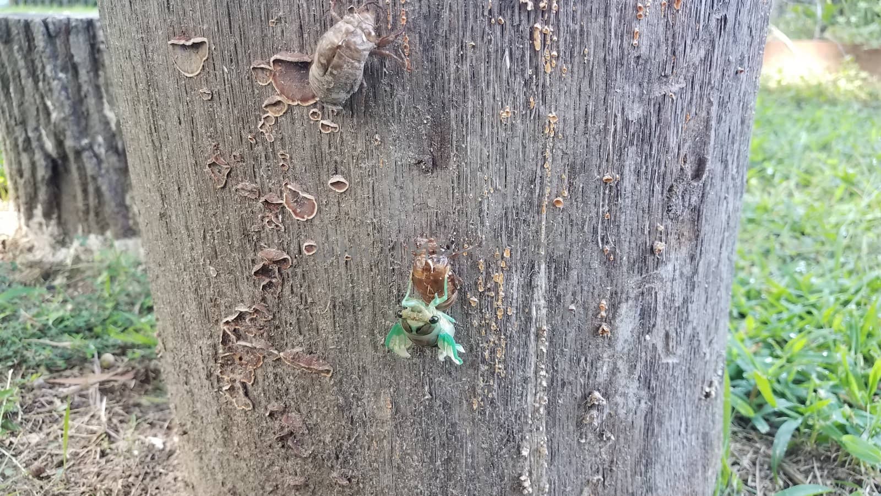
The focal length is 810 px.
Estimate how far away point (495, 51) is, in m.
0.277
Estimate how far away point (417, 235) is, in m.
0.300
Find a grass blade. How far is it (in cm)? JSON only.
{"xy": [65, 434], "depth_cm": 40.1}
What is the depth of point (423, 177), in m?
0.292
